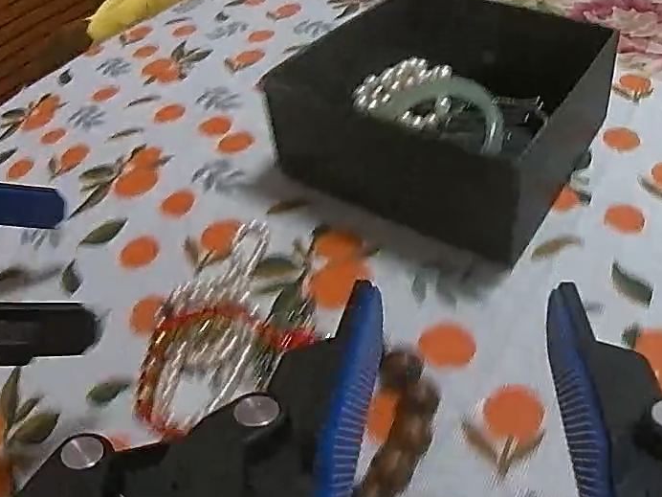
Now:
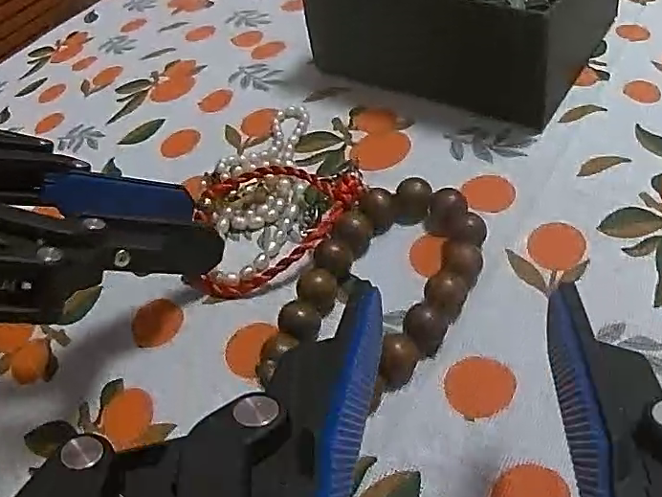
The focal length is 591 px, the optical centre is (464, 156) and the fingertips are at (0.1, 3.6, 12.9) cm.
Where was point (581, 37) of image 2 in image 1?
[562, 154]
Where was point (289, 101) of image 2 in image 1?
[251, 212]
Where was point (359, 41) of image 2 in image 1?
[324, 159]
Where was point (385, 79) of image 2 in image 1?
[351, 195]
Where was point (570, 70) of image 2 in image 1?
[548, 192]
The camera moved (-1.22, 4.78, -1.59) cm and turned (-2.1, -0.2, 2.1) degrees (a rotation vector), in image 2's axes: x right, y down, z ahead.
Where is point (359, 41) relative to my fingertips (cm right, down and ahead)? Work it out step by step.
In image 1: (324, 159)
Lens distortion: small
Corrected for the turn = (324, 159) rotated by (2.1, 0.2, -2.1) degrees = (326, 142)
Shift in y = 142 − 41 = 101 px
Pixels from centre = 142 − 156 = -14 px
Depth = (focal length × move down − pixels from centre × move ahead) ÷ shift = (591 × 4.78 − (-14) × (-1.59)) ÷ 101 = (2824.98 − 22.26) ÷ 101 = 2802.72 ÷ 101 = 27.7 cm
Right of the camera = (x − centre x) × depth ÷ focal length = (359 − 464) × 27.7 ÷ 591 = -4.9 cm
Down from the camera = (y − centre y) × depth ÷ focal length = (41 − 156) × 27.7 ÷ 591 = -5.4 cm
From the fingertips = (right, down, depth) − fingertips = (-4.9, -5.4, 27.7) − (0.1, 3.6, 12.9) = (-5.0, -9.0, 14.8) cm
Would closing now pinch that exact spot? no
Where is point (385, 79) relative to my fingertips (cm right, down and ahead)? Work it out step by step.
In image 1: (351, 195)
Lens distortion: small
Corrected for the turn = (351, 195) rotated by (2.1, 0.2, -2.1) degrees = (354, 177)
Shift in y = 177 − 79 = 98 px
Pixels from centre = 177 − 156 = 21 px
Depth = (focal length × move down − pixels from centre × move ahead) ÷ shift = (591 × 4.78 − 21 × (-1.59)) ÷ 98 = (2824.98 − (-33.39)) ÷ 98 = 2858.37 ÷ 98 = 29.2 cm
Right of the camera = (x − centre x) × depth ÷ focal length = (385 − 464) × 29.2 ÷ 591 = -3.9 cm
Down from the camera = (y − centre y) × depth ÷ focal length = (79 − 156) × 29.2 ÷ 591 = -3.8 cm
From the fingertips = (right, down, depth) − fingertips = (-3.9, -3.8, 29.2) − (0.1, 3.6, 12.9) = (-4.0, -7.4, 16.3) cm
Would closing now pinch that exact spot? no
